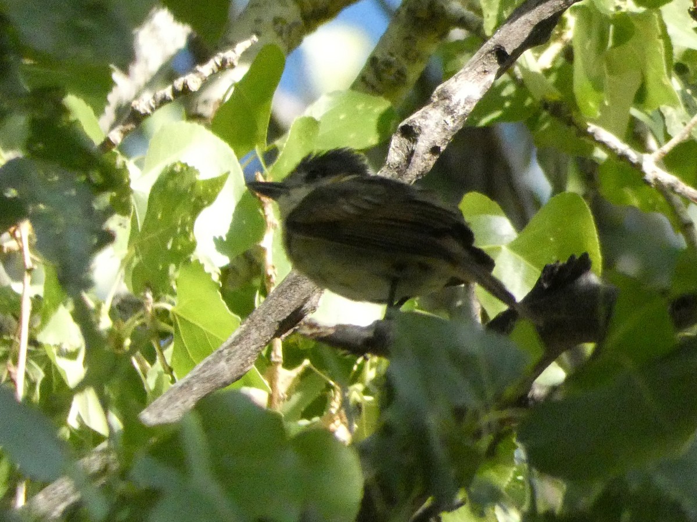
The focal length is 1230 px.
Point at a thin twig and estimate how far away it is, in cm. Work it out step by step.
Pixel: (24, 334)
Opposite edges: (17, 507), (25, 221)
Size in the image = √((25 − 17)² + (507 − 221)²) = 286 px
True size ≈ 14.1 cm
Depth = focal length × true size ÷ size in the image = 1230 × 14.1 ÷ 286 = 60.6 cm
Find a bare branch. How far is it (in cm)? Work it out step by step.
Pixel: (237, 349)
Opposite edges: (148, 424), (311, 284)
Size in the image = √((311 − 148)² + (424 − 284)²) = 215 px
True size ≈ 10.9 cm
Depth = focal length × true size ÷ size in the image = 1230 × 10.9 ÷ 215 = 62.4 cm
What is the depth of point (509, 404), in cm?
43.9
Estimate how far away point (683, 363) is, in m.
0.407
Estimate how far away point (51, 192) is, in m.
0.398
